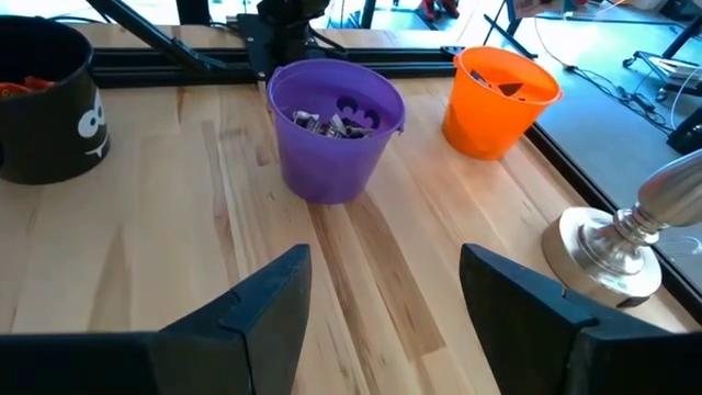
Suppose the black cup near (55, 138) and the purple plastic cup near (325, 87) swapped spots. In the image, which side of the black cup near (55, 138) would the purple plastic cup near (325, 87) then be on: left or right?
Left
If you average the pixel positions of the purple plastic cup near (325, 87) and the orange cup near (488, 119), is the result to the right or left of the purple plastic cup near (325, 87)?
Right
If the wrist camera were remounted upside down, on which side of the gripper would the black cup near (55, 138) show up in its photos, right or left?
Right
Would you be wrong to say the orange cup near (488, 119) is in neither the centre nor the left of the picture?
No
